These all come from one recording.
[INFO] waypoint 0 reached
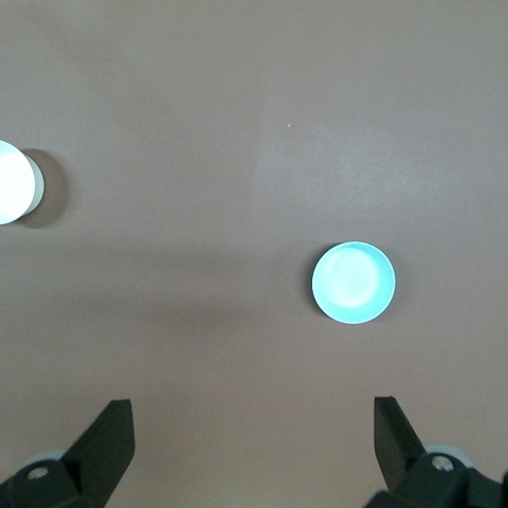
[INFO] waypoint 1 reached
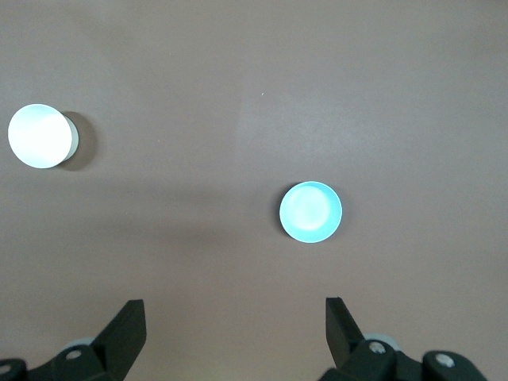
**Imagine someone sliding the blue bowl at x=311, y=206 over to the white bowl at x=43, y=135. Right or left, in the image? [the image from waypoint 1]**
left

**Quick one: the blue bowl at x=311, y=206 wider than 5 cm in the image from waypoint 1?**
Yes

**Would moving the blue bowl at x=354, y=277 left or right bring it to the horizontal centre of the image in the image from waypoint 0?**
left

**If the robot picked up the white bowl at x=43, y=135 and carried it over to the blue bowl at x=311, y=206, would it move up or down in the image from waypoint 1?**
down

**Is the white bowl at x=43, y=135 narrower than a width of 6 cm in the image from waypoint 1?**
No

